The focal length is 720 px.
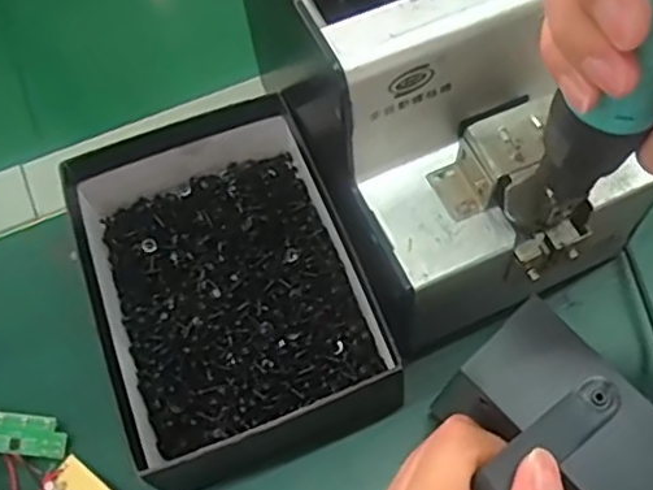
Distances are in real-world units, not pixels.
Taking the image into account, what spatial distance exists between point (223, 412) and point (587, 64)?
0.701 feet

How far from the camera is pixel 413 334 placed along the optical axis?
13.54 inches

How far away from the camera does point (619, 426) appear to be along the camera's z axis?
234 millimetres

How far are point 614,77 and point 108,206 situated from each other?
277 millimetres

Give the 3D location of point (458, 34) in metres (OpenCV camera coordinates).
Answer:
(0.047, -0.074, 0.250)

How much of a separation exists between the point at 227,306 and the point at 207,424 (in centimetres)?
5.8

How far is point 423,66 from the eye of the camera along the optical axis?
0.256 m

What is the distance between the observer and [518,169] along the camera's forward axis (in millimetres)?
270

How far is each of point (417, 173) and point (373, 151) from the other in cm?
2.1

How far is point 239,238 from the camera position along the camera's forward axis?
373 mm

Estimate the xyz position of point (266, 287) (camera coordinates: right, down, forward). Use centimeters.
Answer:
(-2.9, 2.1, 35.3)

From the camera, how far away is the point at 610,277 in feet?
1.184

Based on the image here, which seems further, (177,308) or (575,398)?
(177,308)

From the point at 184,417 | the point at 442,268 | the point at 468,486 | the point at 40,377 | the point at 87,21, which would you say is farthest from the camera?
the point at 87,21

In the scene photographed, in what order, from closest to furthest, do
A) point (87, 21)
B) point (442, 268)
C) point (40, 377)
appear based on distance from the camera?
point (442, 268), point (40, 377), point (87, 21)

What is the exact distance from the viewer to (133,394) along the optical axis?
12.94 inches

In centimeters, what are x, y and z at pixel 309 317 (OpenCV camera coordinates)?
(-0.8, 3.4, 34.1)

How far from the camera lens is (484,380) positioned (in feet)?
0.799

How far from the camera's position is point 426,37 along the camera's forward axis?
9.81 inches

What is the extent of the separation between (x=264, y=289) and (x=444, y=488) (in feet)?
0.504

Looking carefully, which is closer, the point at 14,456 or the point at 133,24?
the point at 14,456

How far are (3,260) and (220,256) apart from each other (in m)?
0.116

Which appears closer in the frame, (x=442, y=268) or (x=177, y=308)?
(x=442, y=268)
